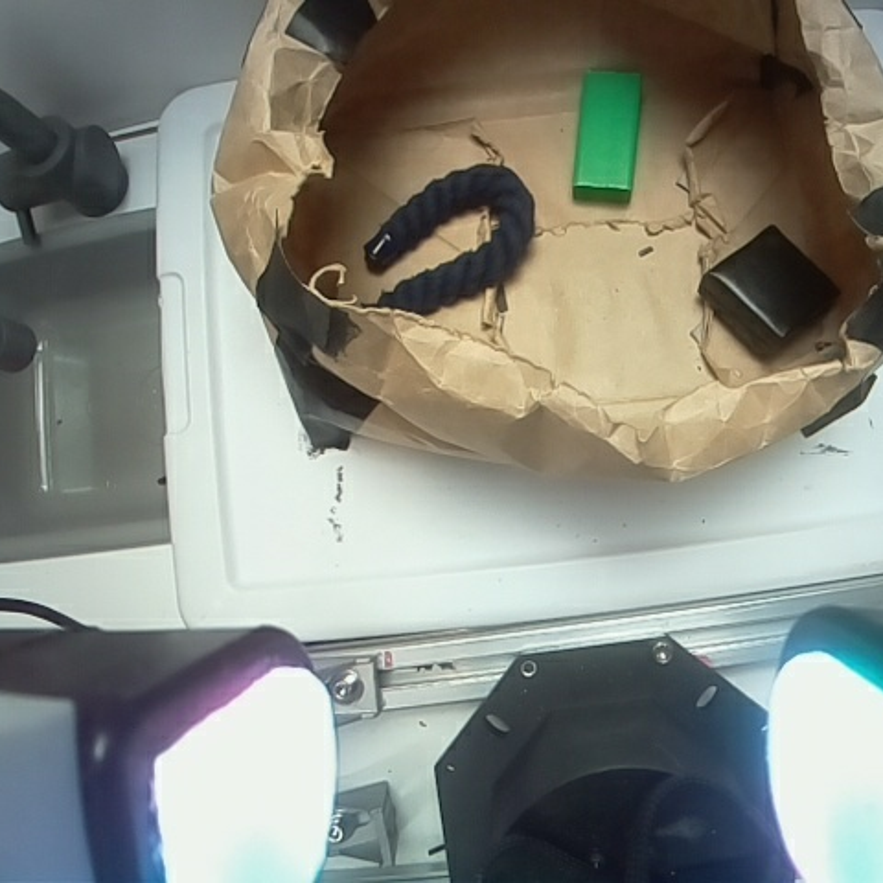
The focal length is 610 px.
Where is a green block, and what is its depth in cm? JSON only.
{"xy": [609, 102], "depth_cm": 30.8}
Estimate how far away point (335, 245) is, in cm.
31.3
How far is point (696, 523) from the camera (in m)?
0.301
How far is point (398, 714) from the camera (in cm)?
28.7
